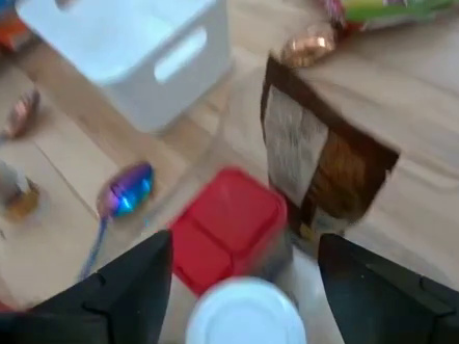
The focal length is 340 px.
Considering the red box at <228, 233> and the white-lidded jar, the object closer to the gripper's fingertips is the white-lidded jar.
The gripper backs away from the brown packet by moving to the left.
In image terms, the vertical direction the white-lidded jar must move to reach the brown packet is up.
